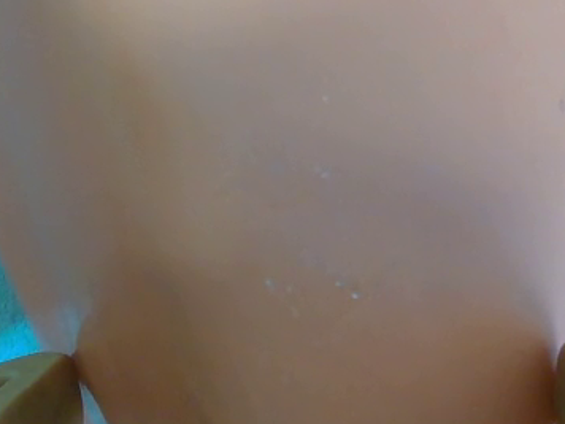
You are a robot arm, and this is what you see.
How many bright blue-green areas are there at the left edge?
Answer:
There is one bright blue-green area at the left edge.
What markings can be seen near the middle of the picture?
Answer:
Small whitish specks
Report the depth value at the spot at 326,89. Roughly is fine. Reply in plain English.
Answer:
0.10 metres.
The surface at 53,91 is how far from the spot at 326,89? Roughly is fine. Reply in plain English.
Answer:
The distance is about 0.04 metres.
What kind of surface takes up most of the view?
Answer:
A smooth, pinkish-brown surface
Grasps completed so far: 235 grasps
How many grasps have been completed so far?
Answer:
So far, 235 grasps have been completed.
